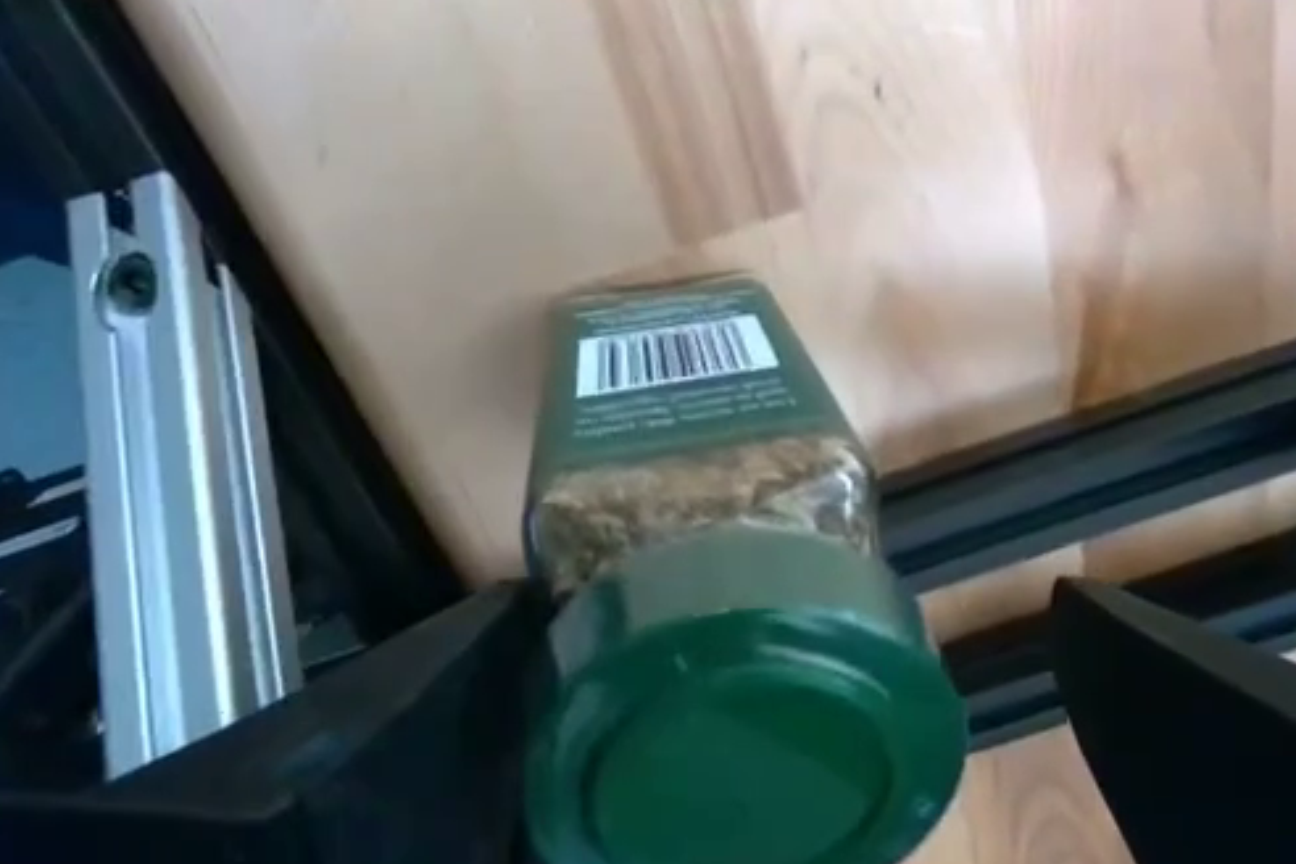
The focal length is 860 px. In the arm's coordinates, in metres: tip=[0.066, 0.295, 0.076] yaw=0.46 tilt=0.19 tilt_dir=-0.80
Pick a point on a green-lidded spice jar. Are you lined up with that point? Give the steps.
Green-lidded spice jar: at (728, 591)
Spot straight below the gripper: (813, 616)
Error right in the image ≈ -0.011 m
Error up in the image ≈ 0.022 m
Image right, in the arm's axes = (cos(yaw), sin(yaw)) = (cos(0.46), sin(0.46)) = (0.896, 0.444)
Image up, in the arm's axes = (-sin(yaw), cos(yaw)) = (-0.444, 0.896)
Move = error right * image right + error up * image up = -0.011 * (0.896, 0.444) + 0.022 * (-0.444, 0.896) = (-0.020, 0.015) m
Goal = tip + move = (0.066, 0.295) + (-0.020, 0.015) = (0.046, 0.310) m
Distance to move = sqrt((-0.020)^2 + 0.015^2) = 0.025 m
Lined up (within 0.02 m)? 0.025 >= 0.02, so no
